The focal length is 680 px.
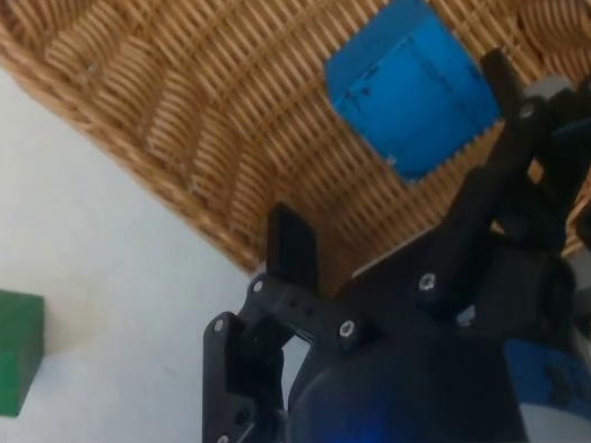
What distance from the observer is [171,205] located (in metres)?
0.287

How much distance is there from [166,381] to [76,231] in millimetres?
120

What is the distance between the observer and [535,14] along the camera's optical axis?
29.0 centimetres

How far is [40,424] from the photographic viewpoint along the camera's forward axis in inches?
17.90

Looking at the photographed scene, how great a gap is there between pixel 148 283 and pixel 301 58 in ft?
0.531

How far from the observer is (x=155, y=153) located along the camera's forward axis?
0.927ft

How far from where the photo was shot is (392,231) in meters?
0.352

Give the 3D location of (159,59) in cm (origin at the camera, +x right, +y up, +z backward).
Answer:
(-5.9, 7.1, -30.4)

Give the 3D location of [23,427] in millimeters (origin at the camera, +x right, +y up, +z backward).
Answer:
(-179, -136, -456)

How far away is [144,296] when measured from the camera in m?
0.398

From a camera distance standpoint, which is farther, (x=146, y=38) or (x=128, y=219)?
(x=128, y=219)

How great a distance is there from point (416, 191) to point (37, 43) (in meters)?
0.182

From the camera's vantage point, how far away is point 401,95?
26.4 cm

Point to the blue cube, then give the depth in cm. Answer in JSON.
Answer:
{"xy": [411, 83], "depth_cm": 26.1}

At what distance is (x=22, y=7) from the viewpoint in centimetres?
25.7

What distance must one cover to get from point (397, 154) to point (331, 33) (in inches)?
2.59

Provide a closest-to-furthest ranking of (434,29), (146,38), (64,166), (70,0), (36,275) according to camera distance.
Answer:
(434,29)
(70,0)
(146,38)
(64,166)
(36,275)

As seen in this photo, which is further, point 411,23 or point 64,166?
point 64,166
